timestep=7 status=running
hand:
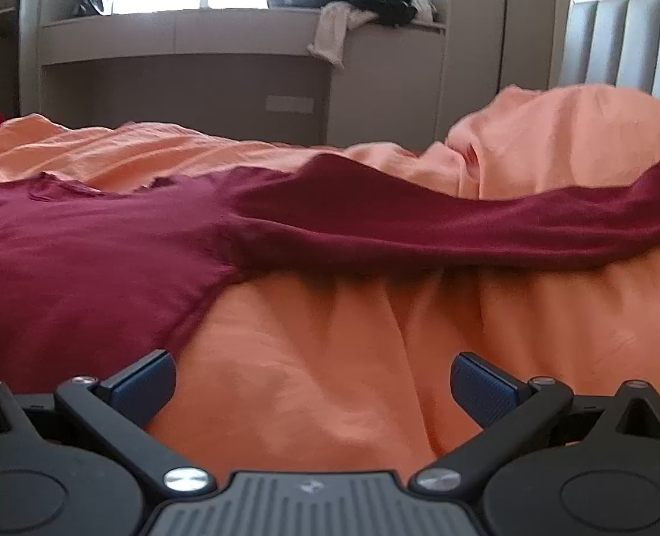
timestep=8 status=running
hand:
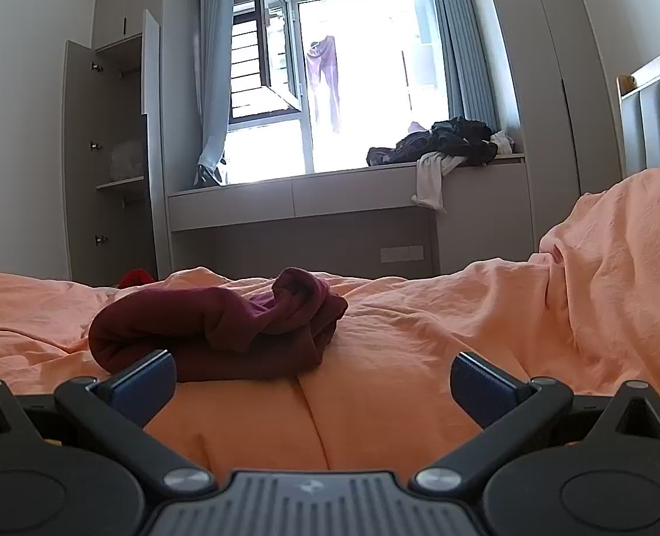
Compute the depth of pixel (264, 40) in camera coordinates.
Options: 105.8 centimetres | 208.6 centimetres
208.6 centimetres
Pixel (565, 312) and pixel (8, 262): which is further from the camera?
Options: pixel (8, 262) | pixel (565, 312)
pixel (8, 262)
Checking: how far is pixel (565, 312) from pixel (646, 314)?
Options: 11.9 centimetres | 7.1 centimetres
11.9 centimetres
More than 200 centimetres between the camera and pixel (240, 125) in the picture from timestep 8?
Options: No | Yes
Yes
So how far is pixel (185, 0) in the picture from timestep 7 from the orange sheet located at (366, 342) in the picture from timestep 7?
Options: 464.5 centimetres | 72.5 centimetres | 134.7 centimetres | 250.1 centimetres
250.1 centimetres
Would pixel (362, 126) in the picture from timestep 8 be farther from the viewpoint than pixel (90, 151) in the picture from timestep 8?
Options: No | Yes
Yes
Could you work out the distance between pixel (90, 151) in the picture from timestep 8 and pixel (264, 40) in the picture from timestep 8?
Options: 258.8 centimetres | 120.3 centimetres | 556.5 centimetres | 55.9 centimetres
120.3 centimetres
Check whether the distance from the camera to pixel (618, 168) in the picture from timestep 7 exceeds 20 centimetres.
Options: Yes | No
Yes
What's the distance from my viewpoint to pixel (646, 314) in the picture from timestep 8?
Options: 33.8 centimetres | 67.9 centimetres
33.8 centimetres
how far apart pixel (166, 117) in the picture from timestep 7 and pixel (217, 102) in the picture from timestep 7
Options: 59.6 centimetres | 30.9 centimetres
30.9 centimetres
